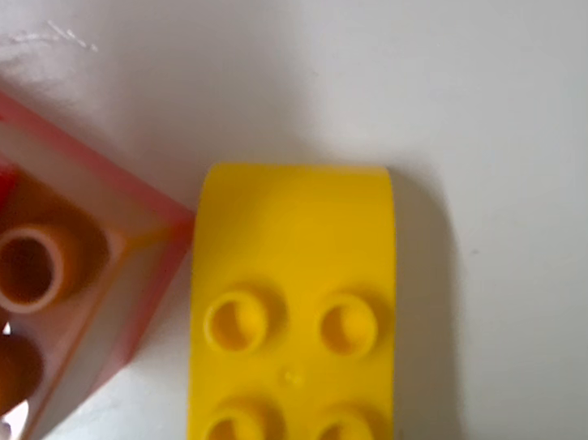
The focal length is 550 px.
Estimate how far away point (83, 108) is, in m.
0.10
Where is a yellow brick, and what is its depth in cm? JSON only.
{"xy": [293, 230], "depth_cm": 8.6}
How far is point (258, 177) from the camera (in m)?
0.09
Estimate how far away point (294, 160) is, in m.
0.10
